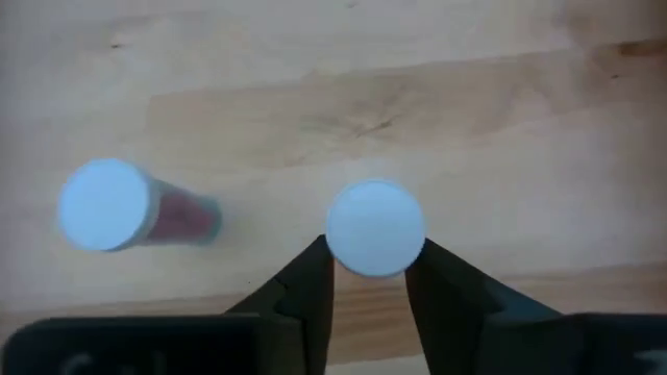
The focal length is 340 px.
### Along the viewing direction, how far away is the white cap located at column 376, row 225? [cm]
8.5cm

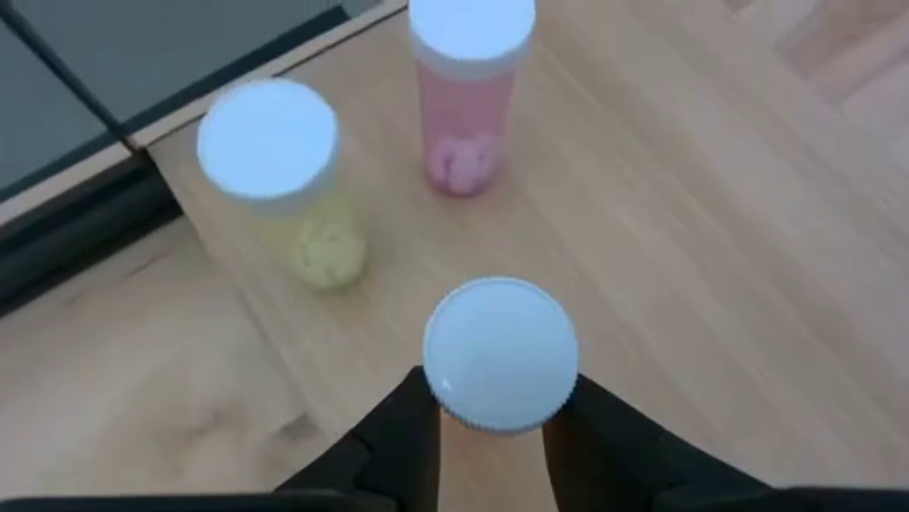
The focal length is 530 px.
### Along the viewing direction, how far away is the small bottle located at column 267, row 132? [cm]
9.8cm

